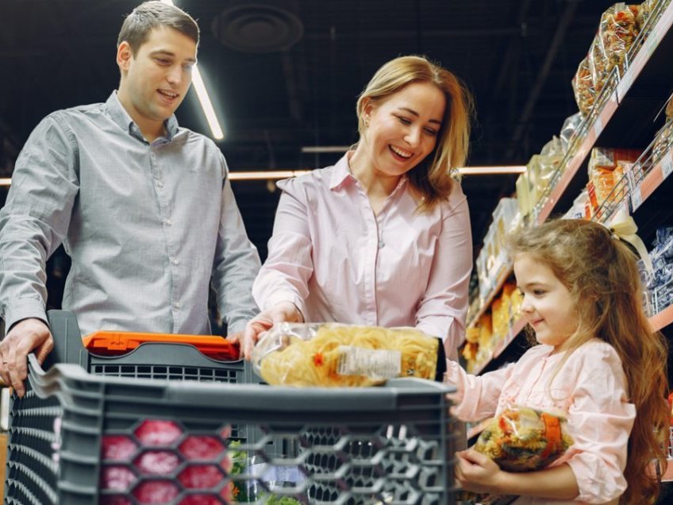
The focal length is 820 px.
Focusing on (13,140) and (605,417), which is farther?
(13,140)

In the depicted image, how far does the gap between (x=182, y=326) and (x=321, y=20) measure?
7.49 meters

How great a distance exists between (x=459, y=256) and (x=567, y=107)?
929 centimetres

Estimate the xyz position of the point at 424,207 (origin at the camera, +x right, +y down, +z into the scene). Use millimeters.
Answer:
(207, -106, 1935)

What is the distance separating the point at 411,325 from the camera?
1909 mm

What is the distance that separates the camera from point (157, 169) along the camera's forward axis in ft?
6.35

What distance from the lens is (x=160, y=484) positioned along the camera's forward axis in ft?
2.58

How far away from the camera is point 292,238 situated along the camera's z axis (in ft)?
6.17

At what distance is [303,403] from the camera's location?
78cm

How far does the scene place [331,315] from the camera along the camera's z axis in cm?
190

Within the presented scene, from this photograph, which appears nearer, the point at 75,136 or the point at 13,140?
the point at 75,136

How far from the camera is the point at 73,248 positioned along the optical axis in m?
1.84

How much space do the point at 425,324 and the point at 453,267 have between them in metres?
0.18

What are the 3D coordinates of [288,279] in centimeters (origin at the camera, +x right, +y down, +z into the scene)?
(-10, 6, 177)

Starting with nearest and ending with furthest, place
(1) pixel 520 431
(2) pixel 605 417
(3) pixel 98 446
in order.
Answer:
(3) pixel 98 446, (1) pixel 520 431, (2) pixel 605 417

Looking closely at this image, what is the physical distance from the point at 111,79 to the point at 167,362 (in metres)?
8.86

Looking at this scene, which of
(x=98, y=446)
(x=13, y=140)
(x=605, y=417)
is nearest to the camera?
(x=98, y=446)

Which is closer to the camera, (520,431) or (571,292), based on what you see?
(520,431)

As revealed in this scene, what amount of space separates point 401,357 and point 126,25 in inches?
53.2

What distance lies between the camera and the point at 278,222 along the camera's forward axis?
1.95 m

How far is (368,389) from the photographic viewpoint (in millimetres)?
809

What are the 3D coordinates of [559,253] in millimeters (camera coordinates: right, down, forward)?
(496, 3, 1825)

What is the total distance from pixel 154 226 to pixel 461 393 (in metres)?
0.80
